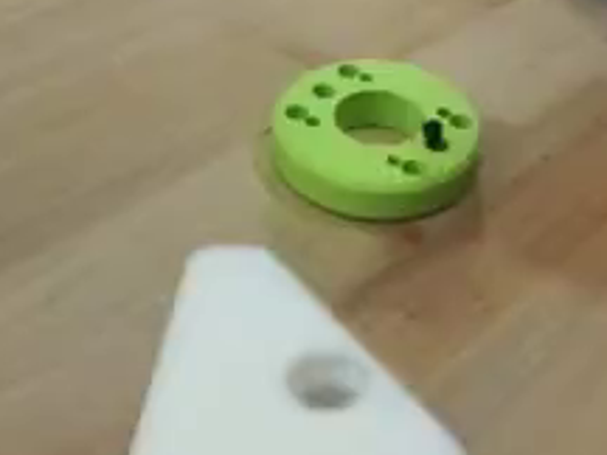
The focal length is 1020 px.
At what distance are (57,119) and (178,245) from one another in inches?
3.69

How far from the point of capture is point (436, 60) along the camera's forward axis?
500 mm

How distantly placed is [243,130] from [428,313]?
12.6 cm

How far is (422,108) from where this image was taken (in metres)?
0.436

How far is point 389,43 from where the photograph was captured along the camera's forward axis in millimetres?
509

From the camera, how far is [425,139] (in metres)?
0.420

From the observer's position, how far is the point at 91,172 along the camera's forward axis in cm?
42.7

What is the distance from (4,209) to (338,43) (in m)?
0.181

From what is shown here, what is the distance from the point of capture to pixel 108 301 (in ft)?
1.240

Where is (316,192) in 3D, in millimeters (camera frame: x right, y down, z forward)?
(6, -14, 412)

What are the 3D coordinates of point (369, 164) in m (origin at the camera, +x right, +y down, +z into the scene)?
(0.027, -0.025, 0.408)

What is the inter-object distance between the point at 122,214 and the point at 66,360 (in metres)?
0.071

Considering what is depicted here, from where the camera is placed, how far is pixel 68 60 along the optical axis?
48.4 cm

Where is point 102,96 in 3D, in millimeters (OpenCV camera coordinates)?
(-87, -58, 465)

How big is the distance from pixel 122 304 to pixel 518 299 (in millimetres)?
144

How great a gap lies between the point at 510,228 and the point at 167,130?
152 millimetres

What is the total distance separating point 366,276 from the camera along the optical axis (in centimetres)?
39.1

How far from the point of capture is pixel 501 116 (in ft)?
1.542
